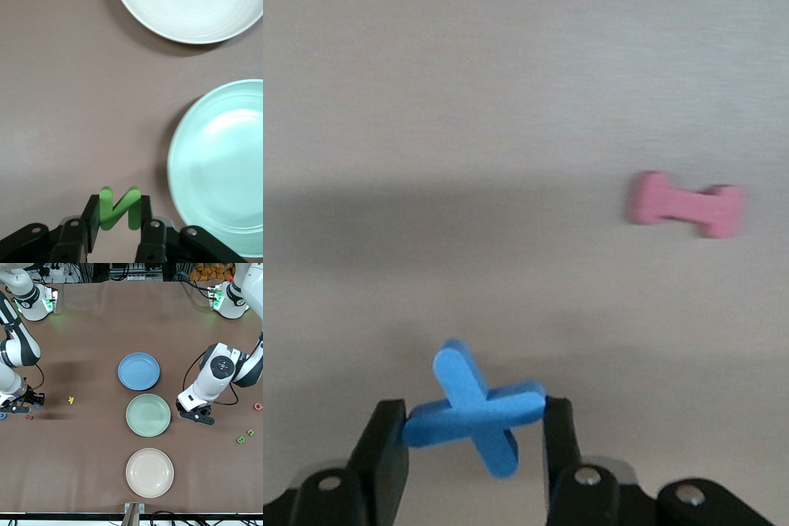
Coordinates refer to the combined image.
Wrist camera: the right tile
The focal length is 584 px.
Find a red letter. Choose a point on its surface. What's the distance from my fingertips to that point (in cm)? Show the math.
Where the fingertips would meet: pixel (473, 429), depth ≈ 16.4 cm
Red letter: pixel (687, 205), depth ≈ 18.1 cm
Forward = object depth − fingertip depth = 18.1 − 16.4 = 1.7 cm
Right of the fingertips ≈ 6.6 cm
Down from the fingertips ≈ -6.4 cm
Distance = √(forward² + right² + down²) = √(1.7² + 6.6² + (-6.4)²) = 9.3 cm
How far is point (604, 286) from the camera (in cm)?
19.2
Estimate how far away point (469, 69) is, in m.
0.186
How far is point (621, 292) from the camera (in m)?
0.192
